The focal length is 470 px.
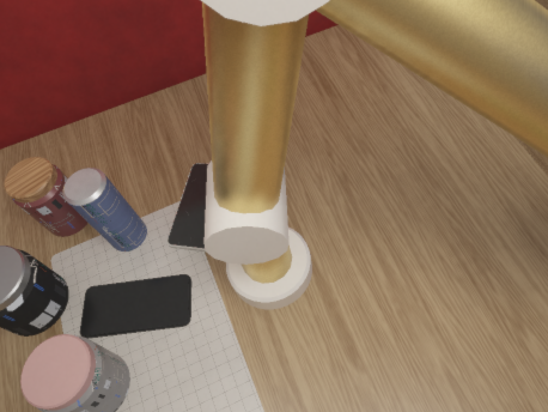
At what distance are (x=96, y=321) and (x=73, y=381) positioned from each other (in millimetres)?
134

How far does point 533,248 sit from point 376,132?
26.7 cm

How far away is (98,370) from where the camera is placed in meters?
0.492

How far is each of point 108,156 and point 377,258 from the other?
452mm

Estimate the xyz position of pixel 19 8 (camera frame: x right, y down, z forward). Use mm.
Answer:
(-343, -266, 648)

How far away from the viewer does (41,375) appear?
1.577 ft

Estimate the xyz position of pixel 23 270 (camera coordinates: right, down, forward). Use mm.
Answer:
(-291, 74, 550)

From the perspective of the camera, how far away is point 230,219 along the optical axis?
420 mm

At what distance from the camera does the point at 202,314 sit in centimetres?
59.2

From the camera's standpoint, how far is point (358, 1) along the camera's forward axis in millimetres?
225

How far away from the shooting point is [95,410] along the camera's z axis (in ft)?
1.659

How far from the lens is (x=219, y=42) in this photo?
0.272m

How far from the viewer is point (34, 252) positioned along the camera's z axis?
68.2 cm

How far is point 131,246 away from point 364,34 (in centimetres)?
48.7

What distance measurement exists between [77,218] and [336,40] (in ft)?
1.684

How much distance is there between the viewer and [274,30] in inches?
10.14

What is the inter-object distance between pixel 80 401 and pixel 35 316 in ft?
0.497

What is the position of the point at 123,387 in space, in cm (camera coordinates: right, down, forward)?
(-17.3, 20.9, 54.0)
